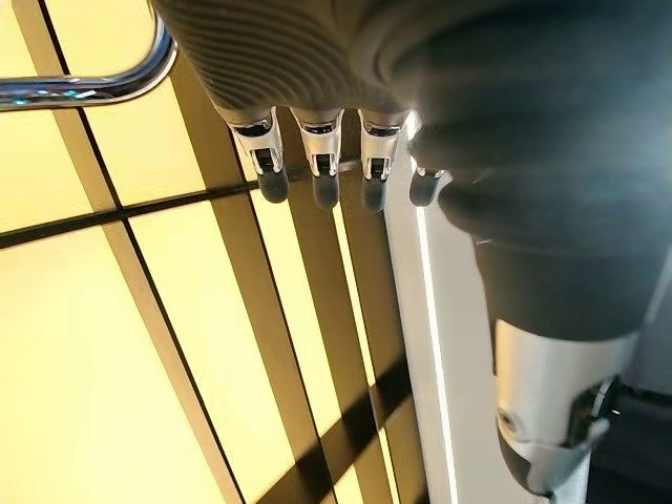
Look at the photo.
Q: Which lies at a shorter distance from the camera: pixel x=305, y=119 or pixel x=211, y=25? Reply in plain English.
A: Pixel x=211, y=25 sits closer.
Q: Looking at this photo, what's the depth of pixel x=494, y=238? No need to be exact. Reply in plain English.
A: Looks like 65 mm.
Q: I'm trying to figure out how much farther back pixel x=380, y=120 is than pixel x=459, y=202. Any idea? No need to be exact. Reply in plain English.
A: by 62 mm
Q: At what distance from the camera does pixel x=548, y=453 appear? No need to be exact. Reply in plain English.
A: 82 mm or so.
